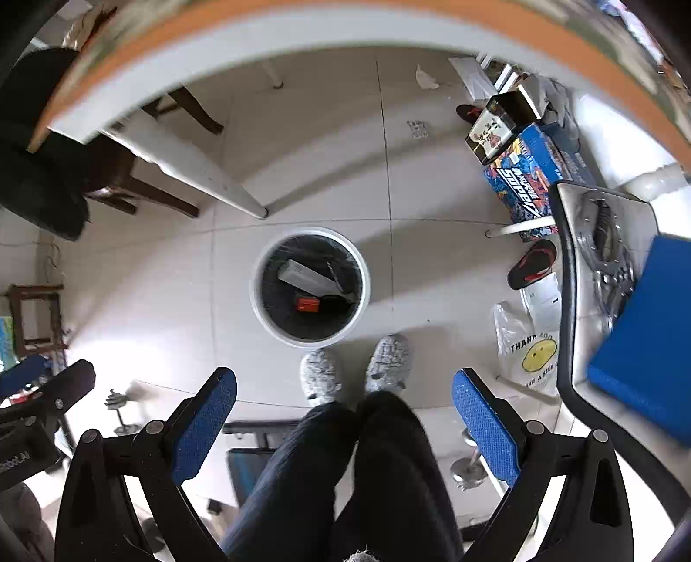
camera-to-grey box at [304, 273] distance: 634 millimetres.
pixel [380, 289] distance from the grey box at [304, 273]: 270 millimetres.
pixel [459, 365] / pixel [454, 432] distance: 252 millimetres.
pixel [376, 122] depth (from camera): 824 millimetres.
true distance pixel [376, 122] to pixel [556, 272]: 829 millimetres.
